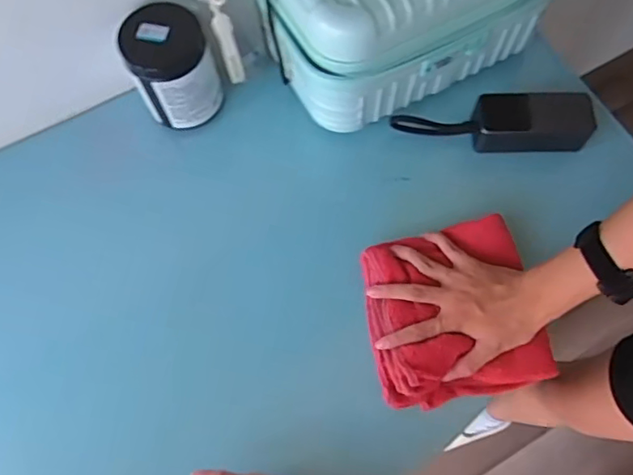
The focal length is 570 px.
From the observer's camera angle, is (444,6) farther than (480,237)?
No

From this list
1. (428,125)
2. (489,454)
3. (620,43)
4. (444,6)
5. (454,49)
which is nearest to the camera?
(444,6)

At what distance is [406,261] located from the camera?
603 millimetres

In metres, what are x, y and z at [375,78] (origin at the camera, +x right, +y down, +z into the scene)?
(0.059, -0.160, 0.570)

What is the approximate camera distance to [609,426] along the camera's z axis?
2.350 ft

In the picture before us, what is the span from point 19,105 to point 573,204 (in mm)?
780

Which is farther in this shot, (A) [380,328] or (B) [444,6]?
(A) [380,328]

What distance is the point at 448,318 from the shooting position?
56.5cm

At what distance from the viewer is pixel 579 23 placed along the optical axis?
1.296 metres

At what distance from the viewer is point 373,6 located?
51.3 cm

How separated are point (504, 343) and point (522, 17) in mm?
350

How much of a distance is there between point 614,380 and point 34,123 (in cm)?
78.7

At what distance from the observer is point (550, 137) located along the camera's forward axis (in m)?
0.637

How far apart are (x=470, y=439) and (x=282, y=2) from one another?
994 mm

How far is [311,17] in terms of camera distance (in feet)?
1.731

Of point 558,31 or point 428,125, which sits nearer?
point 428,125

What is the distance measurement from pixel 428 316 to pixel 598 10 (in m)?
1.054

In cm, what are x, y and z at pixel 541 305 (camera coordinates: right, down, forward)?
(21.3, 6.4, 53.3)

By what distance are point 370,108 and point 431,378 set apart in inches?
11.60

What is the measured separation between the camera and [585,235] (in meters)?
0.499

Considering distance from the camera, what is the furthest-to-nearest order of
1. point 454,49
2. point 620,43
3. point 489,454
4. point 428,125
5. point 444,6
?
1. point 620,43
2. point 489,454
3. point 428,125
4. point 454,49
5. point 444,6

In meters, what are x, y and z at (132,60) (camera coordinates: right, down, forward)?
(-0.191, -0.184, 0.595)

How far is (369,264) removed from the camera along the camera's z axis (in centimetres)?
60.5
